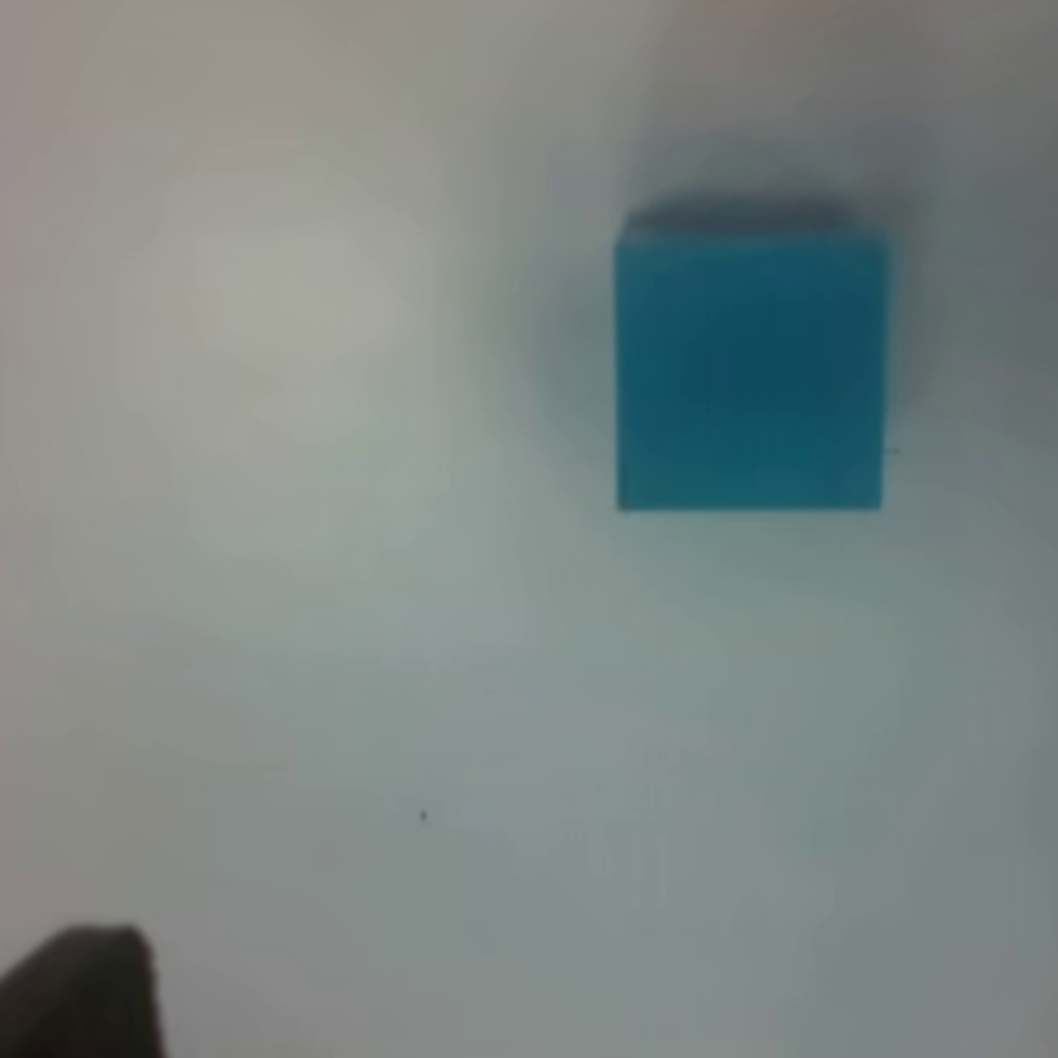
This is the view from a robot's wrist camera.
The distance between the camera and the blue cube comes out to 230 mm.
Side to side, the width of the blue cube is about 39 mm.
